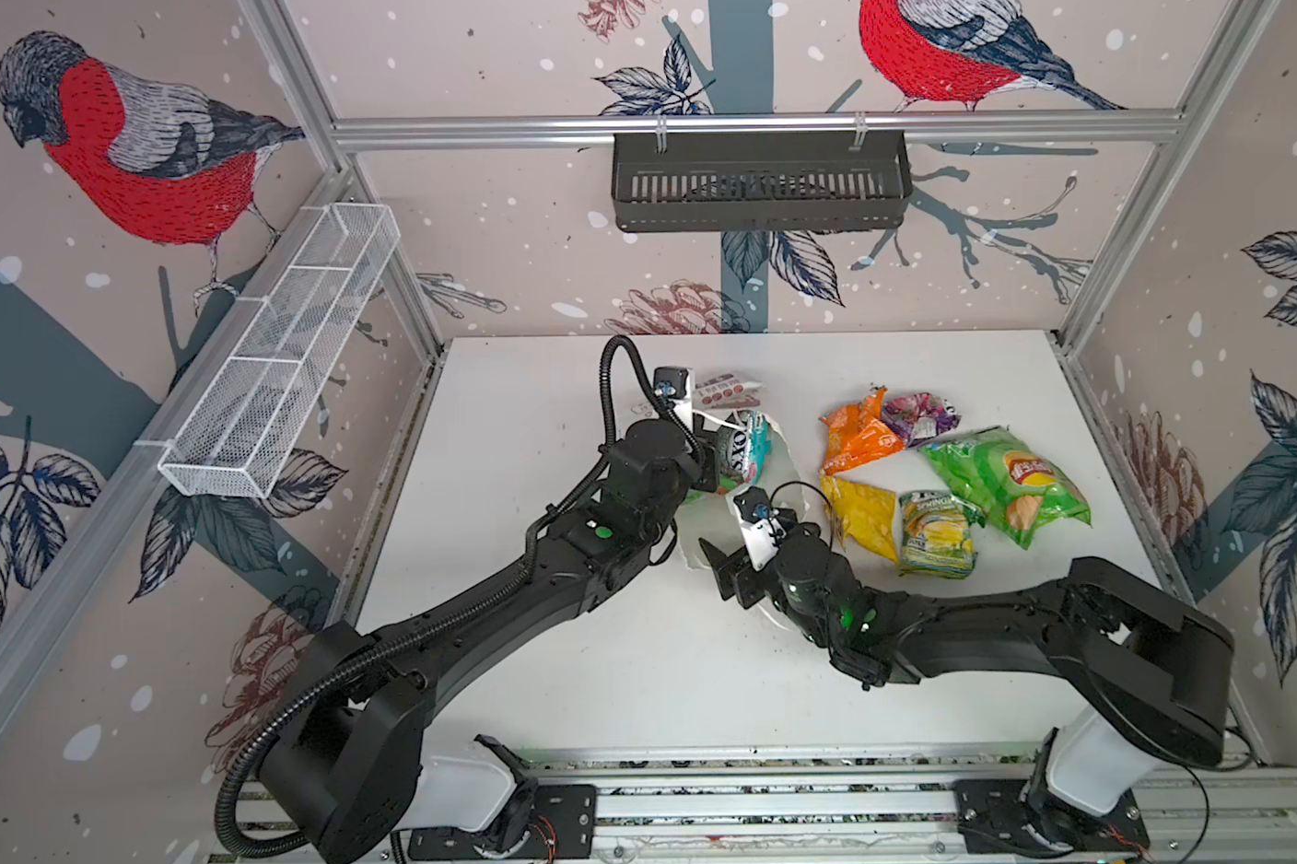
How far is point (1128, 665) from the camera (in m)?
0.46
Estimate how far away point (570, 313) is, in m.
1.23
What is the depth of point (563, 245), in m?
1.13
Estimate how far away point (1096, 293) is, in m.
1.17
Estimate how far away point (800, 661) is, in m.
0.86
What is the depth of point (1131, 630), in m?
0.51
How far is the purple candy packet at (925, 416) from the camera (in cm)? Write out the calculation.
True size ~ 10.7 cm
Edge pixels: (889, 416), (961, 416)
Apparent size = 961 - 889 = 72 px
Focal length ~ 670 px
Depth = focal length * true size / apparent size = 670 * 10.7 / 72 = 99.6 cm
